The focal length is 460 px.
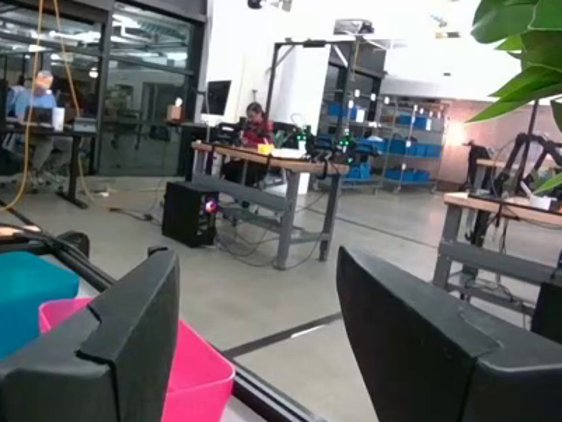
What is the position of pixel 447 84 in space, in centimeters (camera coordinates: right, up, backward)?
(174.1, 133.7, -497.6)

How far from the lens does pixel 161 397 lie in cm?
8.7

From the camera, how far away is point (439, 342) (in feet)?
0.228

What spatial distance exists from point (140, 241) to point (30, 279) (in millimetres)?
2827

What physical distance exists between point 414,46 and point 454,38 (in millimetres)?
397

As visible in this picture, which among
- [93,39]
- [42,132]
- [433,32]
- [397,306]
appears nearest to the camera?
[397,306]

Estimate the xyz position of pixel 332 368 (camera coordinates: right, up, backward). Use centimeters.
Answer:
(22.3, -70.0, -210.4)

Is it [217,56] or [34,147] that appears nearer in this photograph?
[34,147]

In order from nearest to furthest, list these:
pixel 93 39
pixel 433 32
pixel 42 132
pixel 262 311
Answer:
pixel 262 311, pixel 42 132, pixel 93 39, pixel 433 32

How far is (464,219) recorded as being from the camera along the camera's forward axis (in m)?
2.644

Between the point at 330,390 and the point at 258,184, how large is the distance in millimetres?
2130

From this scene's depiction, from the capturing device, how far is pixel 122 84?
4.579 meters

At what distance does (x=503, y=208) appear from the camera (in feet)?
6.726

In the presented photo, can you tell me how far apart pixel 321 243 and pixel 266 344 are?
1522 millimetres

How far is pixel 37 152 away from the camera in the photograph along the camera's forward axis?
12.637ft

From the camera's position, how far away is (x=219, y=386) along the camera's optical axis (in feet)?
1.156

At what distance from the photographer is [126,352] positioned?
0.064 meters

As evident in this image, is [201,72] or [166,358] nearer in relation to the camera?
[166,358]

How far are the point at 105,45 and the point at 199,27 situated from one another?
3.754 ft

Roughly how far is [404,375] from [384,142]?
212.31 inches

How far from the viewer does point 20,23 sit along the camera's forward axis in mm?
3801

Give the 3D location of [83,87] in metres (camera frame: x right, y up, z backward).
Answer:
(-1.969, 1.227, -4.277)

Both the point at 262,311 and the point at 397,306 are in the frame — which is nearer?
the point at 397,306
